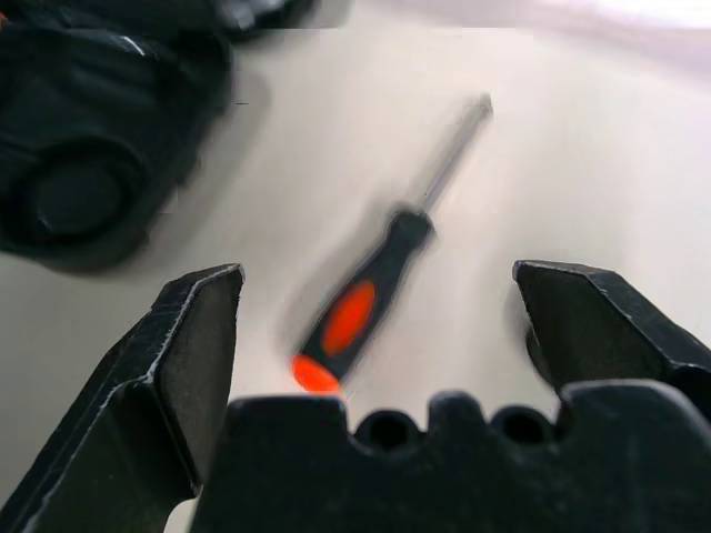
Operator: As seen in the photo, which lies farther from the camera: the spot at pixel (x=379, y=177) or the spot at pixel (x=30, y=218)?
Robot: The spot at pixel (x=379, y=177)
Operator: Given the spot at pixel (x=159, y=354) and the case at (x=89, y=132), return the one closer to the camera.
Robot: The spot at pixel (x=159, y=354)
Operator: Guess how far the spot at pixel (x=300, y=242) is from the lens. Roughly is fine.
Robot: 21 cm
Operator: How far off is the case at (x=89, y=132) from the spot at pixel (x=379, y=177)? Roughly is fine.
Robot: 14 cm
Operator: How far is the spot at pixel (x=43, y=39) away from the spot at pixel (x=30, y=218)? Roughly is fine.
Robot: 10 cm
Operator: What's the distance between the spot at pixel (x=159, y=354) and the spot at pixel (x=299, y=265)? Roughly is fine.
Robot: 14 cm
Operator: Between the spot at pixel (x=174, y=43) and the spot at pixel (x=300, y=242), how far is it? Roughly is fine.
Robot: 12 cm
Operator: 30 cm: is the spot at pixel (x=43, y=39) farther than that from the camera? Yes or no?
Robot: No
